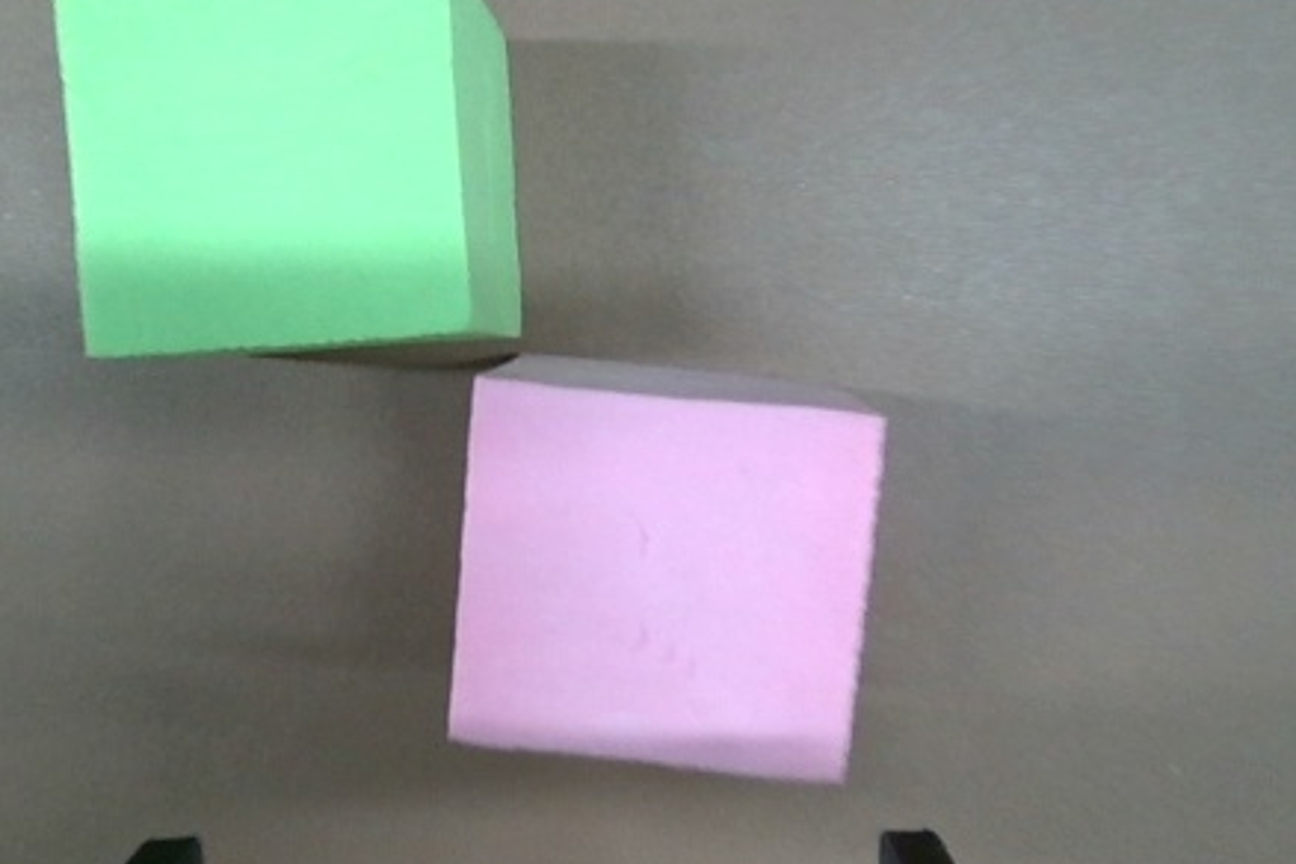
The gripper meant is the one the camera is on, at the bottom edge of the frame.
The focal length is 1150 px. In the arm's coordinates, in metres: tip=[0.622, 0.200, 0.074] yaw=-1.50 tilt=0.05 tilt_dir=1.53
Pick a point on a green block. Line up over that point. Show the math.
Green block: at (282, 110)
Going straight down, the gripper lands at: (586, 679)
Gap right in the picture ≈ -0.040 m
Gap up in the picture ≈ 0.107 m
Picture right, in the arm's axes = (cos(yaw), sin(yaw)) = (cos(-1.50), sin(-1.50)) = (0.071, -0.997)
Picture up, in the arm's axes = (-sin(yaw), cos(yaw)) = (0.997, 0.071)
Move = gap right · picture right + gap up · picture up = -0.040 · (0.071, -0.997) + 0.107 · (0.997, 0.071) = (0.104, 0.047) m
Target = tip + move = (0.622, 0.200) + (0.104, 0.047) = (0.726, 0.247) m
Length of the move = √(0.104² + 0.047²) = 0.114 m
Lined up already (within 0.02 m)? 0.114 ≥ 0.02, so no
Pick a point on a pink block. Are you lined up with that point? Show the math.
Pink block: at (664, 578)
Going straight down, the gripper lands at: (586, 679)
Gap right in the picture ≈ 0.018 m
Gap up in the picture ≈ 0.036 m
Picture right, in the arm's axes = (cos(yaw), sin(yaw)) = (cos(-1.50), sin(-1.50)) = (0.071, -0.997)
Picture up, in the arm's axes = (-sin(yaw), cos(yaw)) = (0.997, 0.071)
Move = gap right · picture right + gap up · picture up = 0.018 · (0.071, -0.997) + 0.036 · (0.997, 0.071) = (0.037, -0.015) m
Target = tip + move = (0.622, 0.200) + (0.037, -0.015) = (0.659, 0.185) m
Length of the move = √(0.037² + (-0.015)²) = 0.040 m
Lined up (within 0.02 m)? 0.040 ≥ 0.02, so no
